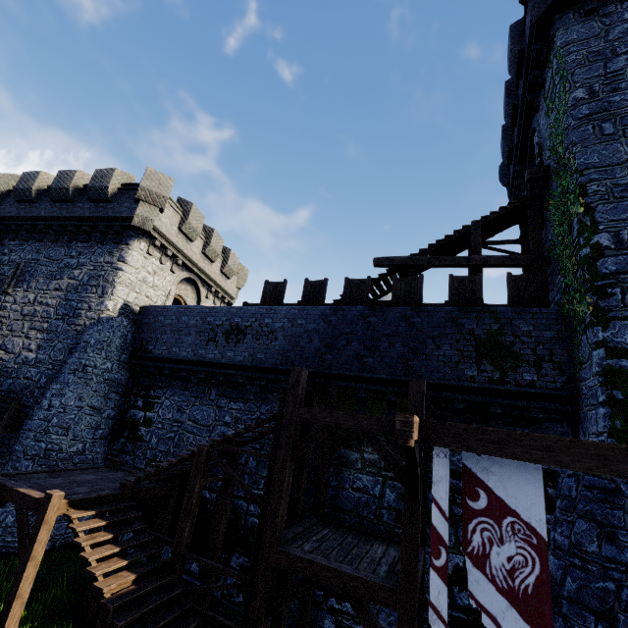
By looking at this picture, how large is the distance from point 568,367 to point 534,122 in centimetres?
1117

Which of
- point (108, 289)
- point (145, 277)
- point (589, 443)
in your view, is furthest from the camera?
point (145, 277)

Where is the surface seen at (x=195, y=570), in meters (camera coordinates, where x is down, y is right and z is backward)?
(8.97, -4.13, -10.98)

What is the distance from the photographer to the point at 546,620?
417 centimetres

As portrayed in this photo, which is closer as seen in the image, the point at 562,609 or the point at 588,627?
the point at 588,627

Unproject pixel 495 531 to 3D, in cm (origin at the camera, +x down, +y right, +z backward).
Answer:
(322, 268, -465)

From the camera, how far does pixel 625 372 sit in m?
6.62

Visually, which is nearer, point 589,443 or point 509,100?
point 589,443

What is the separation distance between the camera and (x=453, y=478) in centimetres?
923

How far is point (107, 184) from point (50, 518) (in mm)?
14877

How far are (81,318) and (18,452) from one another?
18.9 ft

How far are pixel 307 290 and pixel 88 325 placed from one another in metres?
10.2

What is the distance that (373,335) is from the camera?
11.1 m

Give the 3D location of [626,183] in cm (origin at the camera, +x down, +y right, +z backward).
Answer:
(-324, 780, -784)

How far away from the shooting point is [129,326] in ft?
49.9

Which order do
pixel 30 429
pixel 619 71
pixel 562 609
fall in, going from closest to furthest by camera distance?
pixel 562 609
pixel 619 71
pixel 30 429

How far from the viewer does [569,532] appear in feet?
19.1

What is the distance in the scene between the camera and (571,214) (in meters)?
8.70

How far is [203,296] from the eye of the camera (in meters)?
21.4

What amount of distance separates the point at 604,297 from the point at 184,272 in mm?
19137

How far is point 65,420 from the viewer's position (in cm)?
1235

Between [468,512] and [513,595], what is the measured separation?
41.1 inches

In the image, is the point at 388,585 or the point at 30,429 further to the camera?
the point at 30,429
